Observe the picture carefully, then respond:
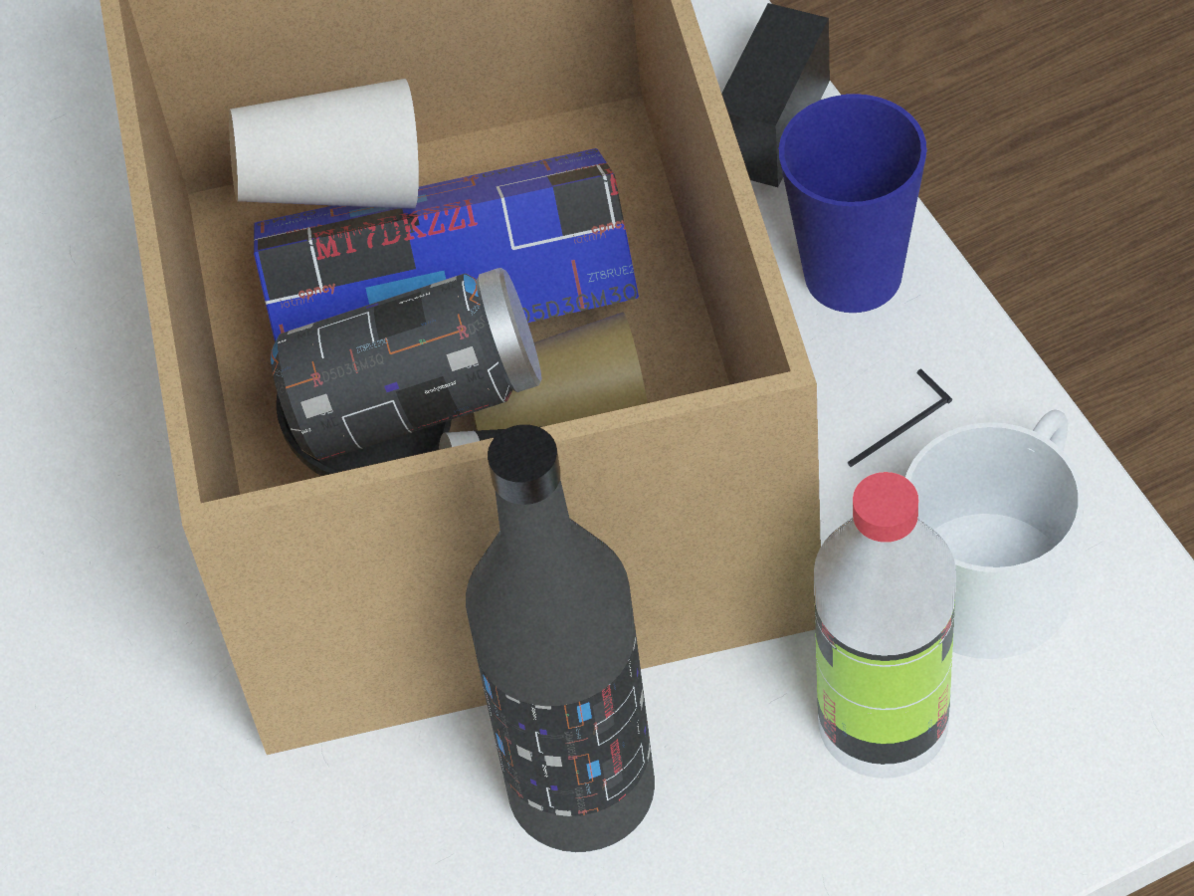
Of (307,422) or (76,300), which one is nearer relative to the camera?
(307,422)

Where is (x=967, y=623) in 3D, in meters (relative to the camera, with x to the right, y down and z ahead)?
(0.190, 0.090, 1.438)

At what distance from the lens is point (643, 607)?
1427 mm

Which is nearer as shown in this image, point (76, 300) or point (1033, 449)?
point (1033, 449)

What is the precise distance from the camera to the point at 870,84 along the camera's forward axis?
9.322ft

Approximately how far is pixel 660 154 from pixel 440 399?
32.0 cm

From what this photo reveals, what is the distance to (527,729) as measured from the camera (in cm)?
131.9

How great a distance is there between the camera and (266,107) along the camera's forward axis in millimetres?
1511

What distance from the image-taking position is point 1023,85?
2824mm

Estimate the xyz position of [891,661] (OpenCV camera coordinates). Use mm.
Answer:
(140, 101, 1332)

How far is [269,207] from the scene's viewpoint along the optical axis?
1.674 meters

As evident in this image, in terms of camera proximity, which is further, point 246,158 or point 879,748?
point 246,158

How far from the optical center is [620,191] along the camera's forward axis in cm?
165.9

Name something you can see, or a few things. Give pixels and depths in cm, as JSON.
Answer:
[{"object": "hex key", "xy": [908, 423], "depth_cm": 154.7}, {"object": "jar", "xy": [404, 363], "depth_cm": 140.5}]

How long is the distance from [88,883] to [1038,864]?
0.481 meters

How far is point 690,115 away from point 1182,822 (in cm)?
44.3

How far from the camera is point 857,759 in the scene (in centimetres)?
141.8

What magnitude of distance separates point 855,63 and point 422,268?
1.405m
